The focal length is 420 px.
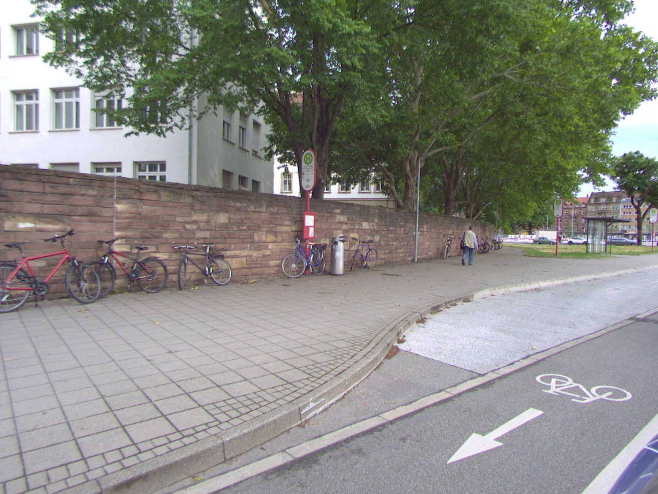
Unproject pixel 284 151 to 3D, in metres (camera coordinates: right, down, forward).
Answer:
(-1.87, -3.88, 17.62)

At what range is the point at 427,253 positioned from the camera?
65.5 feet

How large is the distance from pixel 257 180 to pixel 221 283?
16.9 meters

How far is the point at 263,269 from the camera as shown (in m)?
11.3

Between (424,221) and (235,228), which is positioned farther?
(424,221)

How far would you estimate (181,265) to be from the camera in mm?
9221

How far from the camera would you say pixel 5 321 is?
5695 mm

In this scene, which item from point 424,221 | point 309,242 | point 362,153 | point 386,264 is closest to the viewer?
point 309,242

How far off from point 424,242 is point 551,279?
677 centimetres

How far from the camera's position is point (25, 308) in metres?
6.54

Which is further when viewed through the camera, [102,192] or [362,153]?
[362,153]

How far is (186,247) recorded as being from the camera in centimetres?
935

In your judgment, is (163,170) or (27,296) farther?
(163,170)

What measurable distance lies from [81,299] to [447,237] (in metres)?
18.7

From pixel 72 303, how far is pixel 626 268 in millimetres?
21016

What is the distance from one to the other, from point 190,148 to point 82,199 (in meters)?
11.3

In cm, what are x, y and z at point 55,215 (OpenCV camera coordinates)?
(-488, -54, 737)

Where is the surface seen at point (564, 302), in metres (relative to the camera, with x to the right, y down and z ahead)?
(5.65, 1.27, 10.19)

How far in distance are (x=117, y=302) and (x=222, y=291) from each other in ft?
6.89

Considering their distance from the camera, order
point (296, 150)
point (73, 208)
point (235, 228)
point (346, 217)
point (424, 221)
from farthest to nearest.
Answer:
point (424, 221) > point (346, 217) > point (296, 150) > point (235, 228) > point (73, 208)

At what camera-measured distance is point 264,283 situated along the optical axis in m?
10.2

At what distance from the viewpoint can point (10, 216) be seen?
685 cm

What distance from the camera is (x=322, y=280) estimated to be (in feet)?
36.3
